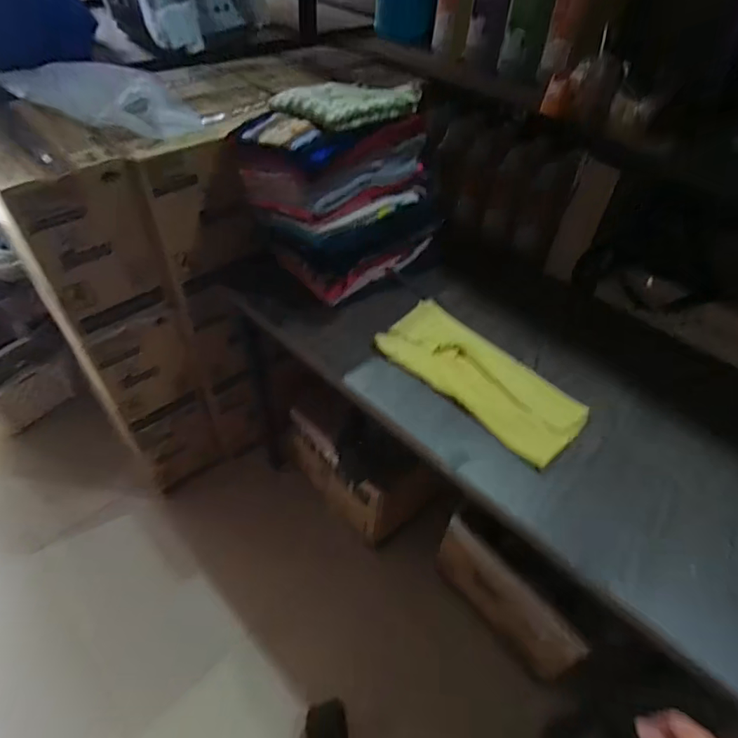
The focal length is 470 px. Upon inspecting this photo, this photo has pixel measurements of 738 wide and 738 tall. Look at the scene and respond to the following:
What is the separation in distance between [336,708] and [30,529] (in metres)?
1.359

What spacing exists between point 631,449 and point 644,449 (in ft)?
0.078

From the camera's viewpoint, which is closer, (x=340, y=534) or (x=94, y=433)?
(x=340, y=534)

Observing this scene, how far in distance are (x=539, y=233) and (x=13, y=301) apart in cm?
166.6

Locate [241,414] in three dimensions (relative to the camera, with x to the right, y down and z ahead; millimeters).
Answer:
(-423, 150, 1574)

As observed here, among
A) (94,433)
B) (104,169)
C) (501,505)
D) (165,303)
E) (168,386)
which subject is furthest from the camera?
(94,433)

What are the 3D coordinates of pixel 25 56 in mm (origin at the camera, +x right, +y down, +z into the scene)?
(-860, -783, 1186)

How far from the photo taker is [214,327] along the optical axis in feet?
4.107

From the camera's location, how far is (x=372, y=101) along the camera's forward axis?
870mm

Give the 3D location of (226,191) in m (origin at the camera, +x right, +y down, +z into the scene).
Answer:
(-0.310, -0.386, 1.027)

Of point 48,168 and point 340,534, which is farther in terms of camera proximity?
point 340,534

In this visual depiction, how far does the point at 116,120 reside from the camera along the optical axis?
89.0cm

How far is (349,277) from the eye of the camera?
1.010 meters

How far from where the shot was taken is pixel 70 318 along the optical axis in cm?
100.1

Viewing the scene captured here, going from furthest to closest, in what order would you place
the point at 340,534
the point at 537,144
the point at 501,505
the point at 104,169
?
1. the point at 340,534
2. the point at 537,144
3. the point at 104,169
4. the point at 501,505

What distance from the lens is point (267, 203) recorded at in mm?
950

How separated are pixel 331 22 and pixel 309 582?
1858mm

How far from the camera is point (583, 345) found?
3.263ft

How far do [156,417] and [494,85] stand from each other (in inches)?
53.40

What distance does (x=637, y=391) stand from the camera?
886 mm

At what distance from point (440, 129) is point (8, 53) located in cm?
118.9

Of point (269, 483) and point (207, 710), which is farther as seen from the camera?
point (269, 483)

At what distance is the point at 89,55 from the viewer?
4.218 ft
